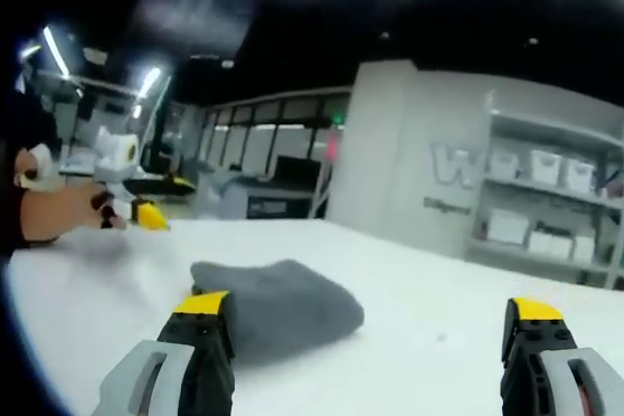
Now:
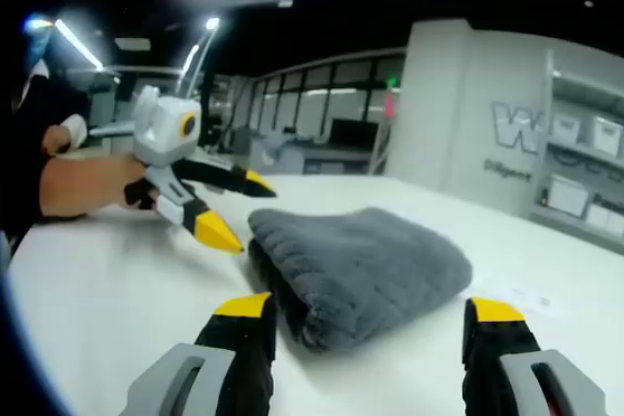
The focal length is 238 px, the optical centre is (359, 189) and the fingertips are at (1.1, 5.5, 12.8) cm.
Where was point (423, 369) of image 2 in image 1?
[318, 390]
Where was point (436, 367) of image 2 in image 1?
[329, 390]
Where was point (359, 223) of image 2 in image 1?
[275, 274]
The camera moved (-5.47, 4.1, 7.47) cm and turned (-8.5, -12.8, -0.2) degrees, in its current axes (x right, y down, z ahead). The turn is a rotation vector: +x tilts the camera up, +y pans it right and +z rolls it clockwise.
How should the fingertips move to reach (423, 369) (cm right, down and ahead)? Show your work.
Same point in image 1: (318, 390)
Lens distortion: too large to triangulate
Depth ≈ 13.5 cm
Right of the camera ≈ 4.7 cm
Down from the camera ≈ 13.4 cm
Offset = (right, down, depth) − fingertips = (4.7, 13.4, 13.5) − (1.1, 5.5, 12.8) = (3.6, 7.9, 0.7) cm
Between the fingers? no
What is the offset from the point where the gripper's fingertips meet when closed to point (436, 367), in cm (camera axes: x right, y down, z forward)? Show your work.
Same point in image 1: (329, 390)
Lens distortion: too large to triangulate
Depth ≈ 13.8 cm
Right of the camera ≈ 5.9 cm
Down from the camera ≈ 13.7 cm
Offset = (right, down, depth) − fingertips = (5.9, 13.7, 13.8) − (1.1, 5.5, 12.8) = (4.8, 8.2, 1.0) cm
Between the fingers? no
